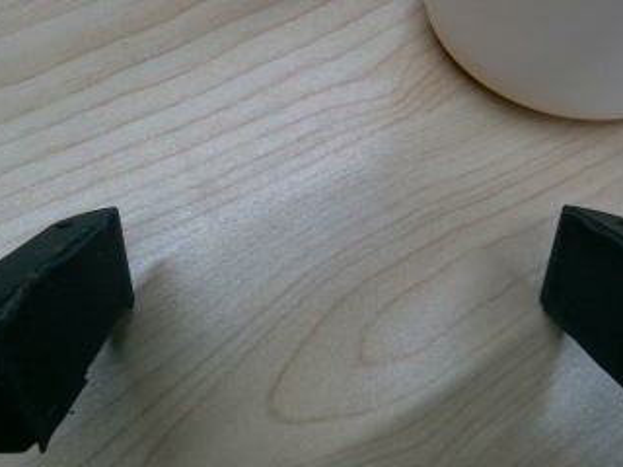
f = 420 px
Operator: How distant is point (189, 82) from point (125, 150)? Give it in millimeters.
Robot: 26 millimeters
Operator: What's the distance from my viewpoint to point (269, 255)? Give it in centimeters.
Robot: 10 centimeters
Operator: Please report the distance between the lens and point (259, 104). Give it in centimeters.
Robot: 11 centimeters
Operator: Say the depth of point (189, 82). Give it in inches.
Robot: 5 inches
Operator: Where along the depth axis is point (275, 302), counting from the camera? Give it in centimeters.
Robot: 9 centimeters
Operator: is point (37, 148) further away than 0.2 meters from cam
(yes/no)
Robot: no
